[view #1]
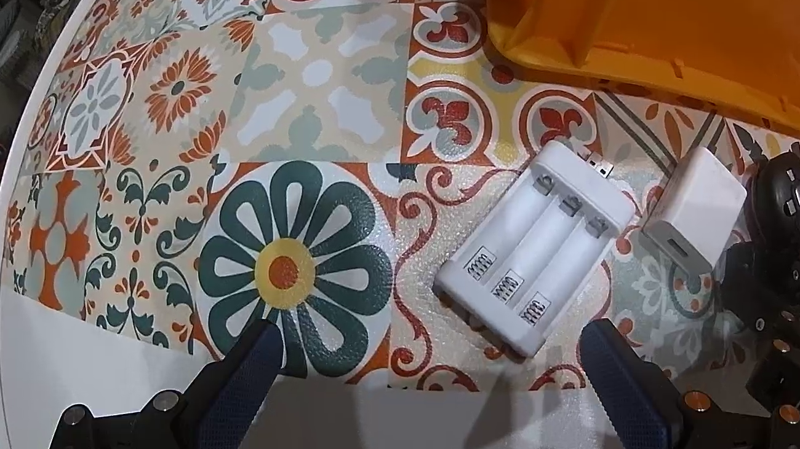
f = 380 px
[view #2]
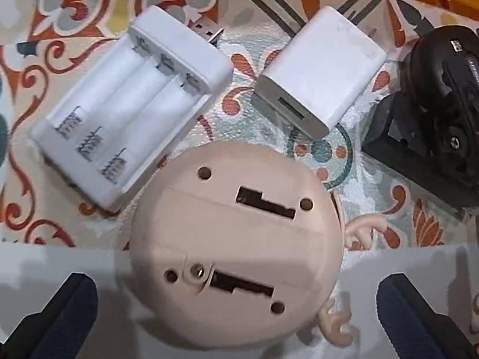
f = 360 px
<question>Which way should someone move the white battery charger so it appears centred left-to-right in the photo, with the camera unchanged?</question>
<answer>right</answer>
